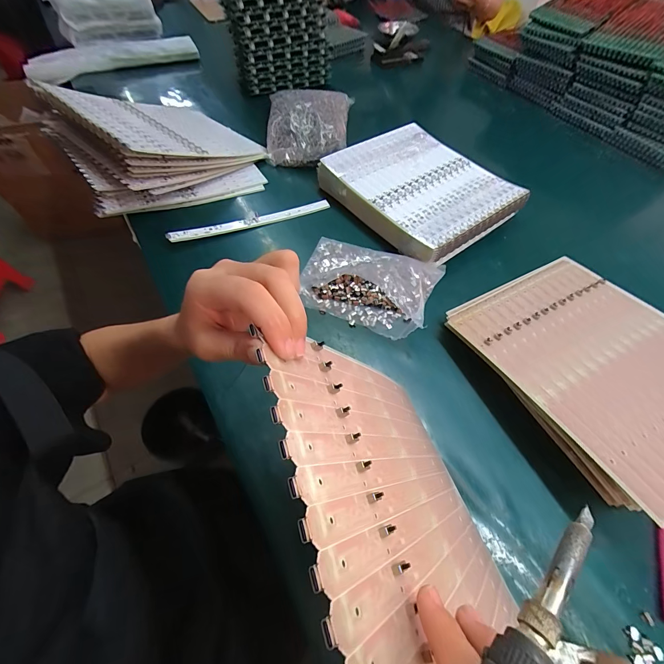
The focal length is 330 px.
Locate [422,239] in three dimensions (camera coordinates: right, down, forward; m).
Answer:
(0.140, -0.143, 0.515)

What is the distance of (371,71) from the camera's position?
104.9cm

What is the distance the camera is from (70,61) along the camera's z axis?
3.341 ft

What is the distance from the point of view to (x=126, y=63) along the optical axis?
99.1cm

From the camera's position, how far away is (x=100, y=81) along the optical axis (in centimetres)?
95.3

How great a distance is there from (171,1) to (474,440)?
5.872 ft

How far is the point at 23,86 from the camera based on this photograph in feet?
4.974

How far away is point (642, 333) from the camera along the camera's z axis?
432 mm

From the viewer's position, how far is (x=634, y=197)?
860 mm

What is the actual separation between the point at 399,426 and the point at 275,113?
70.3 centimetres

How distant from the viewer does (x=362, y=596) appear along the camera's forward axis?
143 mm

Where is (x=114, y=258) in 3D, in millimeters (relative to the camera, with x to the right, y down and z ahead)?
(-1125, -383, 1732)

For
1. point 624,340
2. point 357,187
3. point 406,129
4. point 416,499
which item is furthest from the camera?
point 406,129

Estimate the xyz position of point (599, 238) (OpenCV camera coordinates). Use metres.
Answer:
(0.757, -0.266, 0.947)

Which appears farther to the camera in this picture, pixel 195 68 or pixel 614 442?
pixel 195 68

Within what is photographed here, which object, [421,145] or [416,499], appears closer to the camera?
[416,499]

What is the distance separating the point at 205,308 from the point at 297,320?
0.195 ft

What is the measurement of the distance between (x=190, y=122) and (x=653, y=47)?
3.331 feet

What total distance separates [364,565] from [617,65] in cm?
110.7

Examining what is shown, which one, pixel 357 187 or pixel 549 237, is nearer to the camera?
pixel 357 187

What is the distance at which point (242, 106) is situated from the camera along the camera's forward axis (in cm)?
91.1

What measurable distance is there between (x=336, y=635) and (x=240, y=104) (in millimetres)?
1097

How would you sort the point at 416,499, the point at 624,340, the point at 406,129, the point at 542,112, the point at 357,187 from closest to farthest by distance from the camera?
the point at 416,499, the point at 624,340, the point at 357,187, the point at 406,129, the point at 542,112
